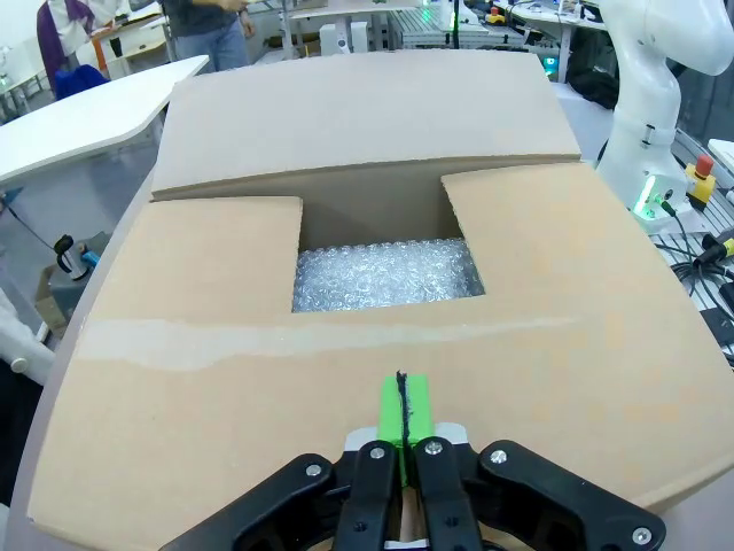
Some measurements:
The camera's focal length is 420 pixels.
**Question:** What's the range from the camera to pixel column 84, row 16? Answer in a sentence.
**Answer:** Pixel column 84, row 16 is at a depth of 266.6 cm.

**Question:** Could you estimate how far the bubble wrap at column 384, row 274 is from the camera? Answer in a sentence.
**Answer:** The depth of the bubble wrap at column 384, row 274 is 25.2 cm.

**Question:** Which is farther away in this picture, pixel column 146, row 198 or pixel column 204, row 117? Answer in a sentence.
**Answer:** Of the pair pixel column 146, row 198 and pixel column 204, row 117, the one farther out is pixel column 146, row 198.

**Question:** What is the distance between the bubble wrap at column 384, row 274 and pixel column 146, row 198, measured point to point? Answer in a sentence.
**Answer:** A straight line from the bubble wrap at column 384, row 274 to pixel column 146, row 198 would be 39.3 cm long.

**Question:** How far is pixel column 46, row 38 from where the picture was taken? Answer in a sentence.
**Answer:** Pixel column 46, row 38 has a depth from the camera of 240.3 cm.

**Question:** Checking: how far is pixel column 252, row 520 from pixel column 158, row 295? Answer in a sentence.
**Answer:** Taking depth into account, pixel column 252, row 520 and pixel column 158, row 295 are 15.3 cm apart.

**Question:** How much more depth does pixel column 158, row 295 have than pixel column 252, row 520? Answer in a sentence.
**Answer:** In this image, pixel column 158, row 295 is behind pixel column 252, row 520 by roughly 12.0 cm.

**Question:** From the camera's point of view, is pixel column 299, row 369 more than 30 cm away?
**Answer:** no

